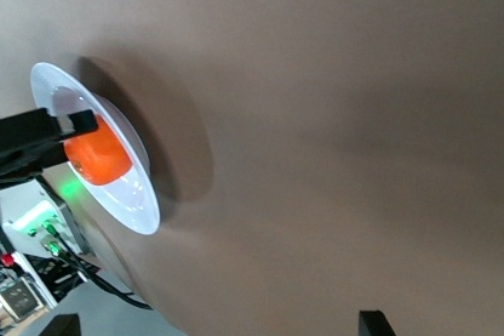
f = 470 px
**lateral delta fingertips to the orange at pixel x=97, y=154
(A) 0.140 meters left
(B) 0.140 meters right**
A

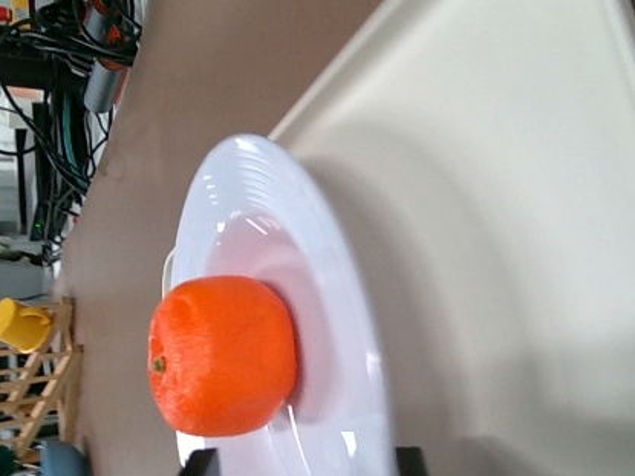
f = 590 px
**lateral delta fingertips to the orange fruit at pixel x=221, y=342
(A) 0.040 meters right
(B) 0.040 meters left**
B

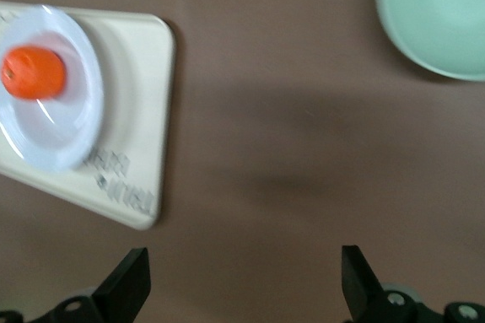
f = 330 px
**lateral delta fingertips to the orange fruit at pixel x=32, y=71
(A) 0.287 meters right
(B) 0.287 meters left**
B

